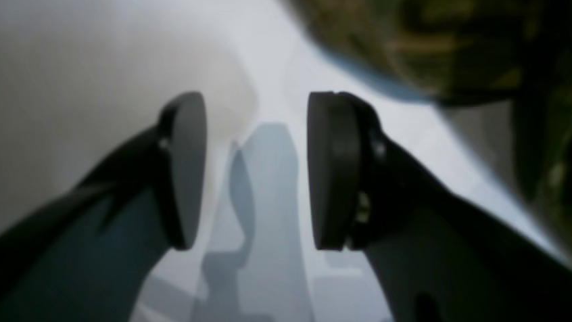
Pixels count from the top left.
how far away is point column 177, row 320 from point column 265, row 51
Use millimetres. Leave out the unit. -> 121
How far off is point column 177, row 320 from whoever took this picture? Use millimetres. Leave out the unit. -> 159
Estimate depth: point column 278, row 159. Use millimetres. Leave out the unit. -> 159
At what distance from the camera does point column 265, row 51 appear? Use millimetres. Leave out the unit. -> 152
